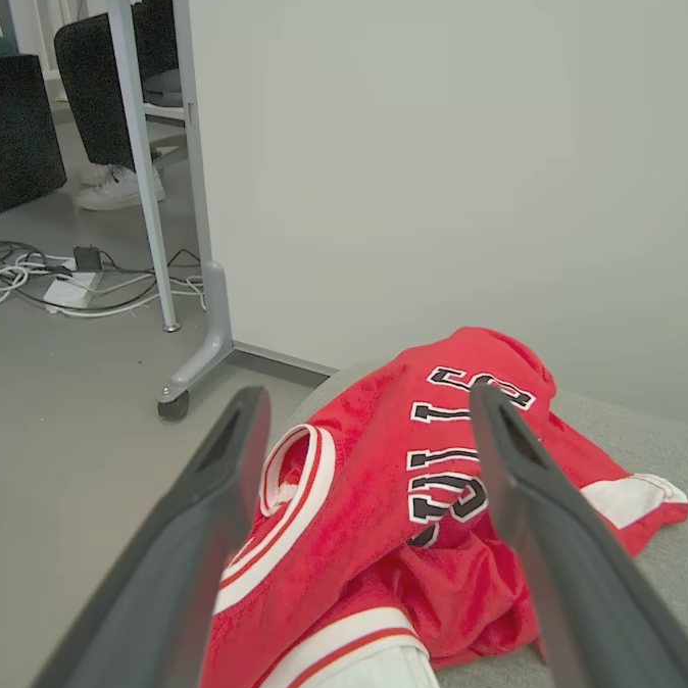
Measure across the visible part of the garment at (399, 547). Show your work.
Actual span ≈ 14.3 cm
Edges: (301, 425), (485, 654)
Apparent span = sqrt((485 - 301)^2 + (654 - 425)^2) = 294 px
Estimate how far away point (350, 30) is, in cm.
64.4
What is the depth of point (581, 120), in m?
0.609
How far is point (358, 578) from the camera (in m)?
0.216
